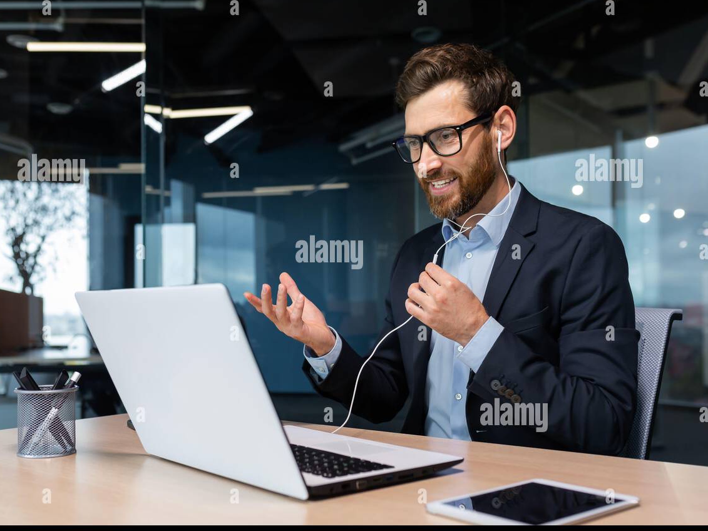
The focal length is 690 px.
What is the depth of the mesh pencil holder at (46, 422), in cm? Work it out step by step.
Edge pixels: (46, 385), (46, 458)
Actual span ≈ 12.8 cm
Span in the image = 458 − 385 = 73 px
Distance from the camera = focal length × actual span / span in the image = 690 × 12.8 / 73 = 121.0 cm
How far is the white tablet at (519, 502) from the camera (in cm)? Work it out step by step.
Edge pixels: (428, 503), (638, 502)
Actual span ≈ 25.3 cm
Span in the image = √((638 − 428)² + (503 − 502)²) = 210 px
Distance from the camera = focal length × actual span / span in the image = 690 × 25.3 / 210 = 83.1 cm
